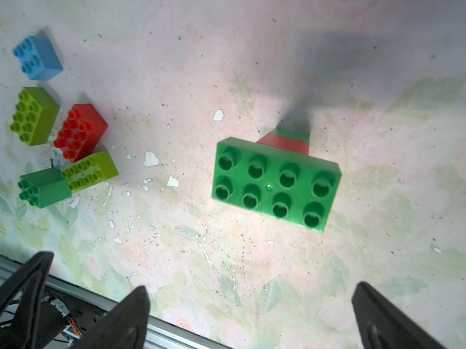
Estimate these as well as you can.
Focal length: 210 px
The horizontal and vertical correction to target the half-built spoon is 13 mm right and 40 mm up.
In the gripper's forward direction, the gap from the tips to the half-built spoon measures 26 mm.
